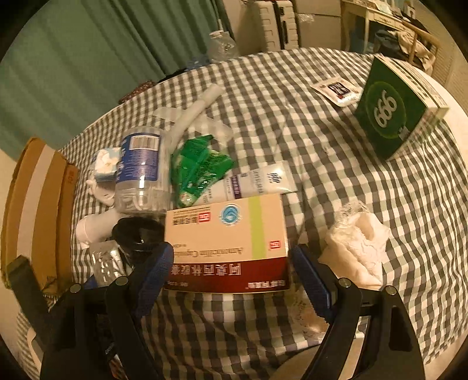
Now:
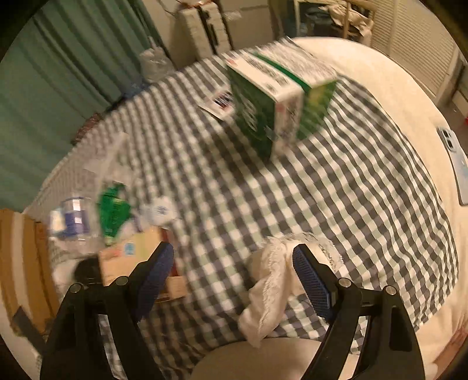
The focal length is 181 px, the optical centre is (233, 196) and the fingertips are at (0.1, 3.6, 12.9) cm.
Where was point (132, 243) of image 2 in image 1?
[238, 208]
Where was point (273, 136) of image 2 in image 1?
[406, 137]
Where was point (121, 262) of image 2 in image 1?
[212, 230]
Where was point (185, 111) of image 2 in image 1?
[295, 87]
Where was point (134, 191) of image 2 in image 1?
[230, 150]
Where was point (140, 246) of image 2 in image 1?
[251, 215]
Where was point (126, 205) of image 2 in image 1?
[228, 159]
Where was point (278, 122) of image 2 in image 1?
[417, 127]
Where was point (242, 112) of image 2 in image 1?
[367, 107]
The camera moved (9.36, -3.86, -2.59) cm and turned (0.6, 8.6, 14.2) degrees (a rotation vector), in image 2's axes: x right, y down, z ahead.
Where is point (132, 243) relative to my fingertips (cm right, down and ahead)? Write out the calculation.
In image 1: (238, 208)
Lens distortion: too large to triangulate
Estimated depth: about 16.7 cm
Right of the camera: about -10.8 cm
Down from the camera: about 5.1 cm
From the fingertips = (right, down, depth) - fingertips = (-10.8, 5.1, 16.7) - (0.1, 3.6, 12.9) = (-10.9, 1.5, 3.8) cm
Between the fingers? no
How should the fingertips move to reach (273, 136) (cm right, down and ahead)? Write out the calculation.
In image 1: (406, 137)
Lens distortion: too large to triangulate
Estimated depth: about 15.6 cm
Right of the camera: about 3.7 cm
Down from the camera: about -5.4 cm
From the fingertips = (right, down, depth) - fingertips = (3.7, -5.4, 15.6) - (0.1, 3.6, 12.9) = (3.6, -9.0, 2.7) cm
Between the fingers? no
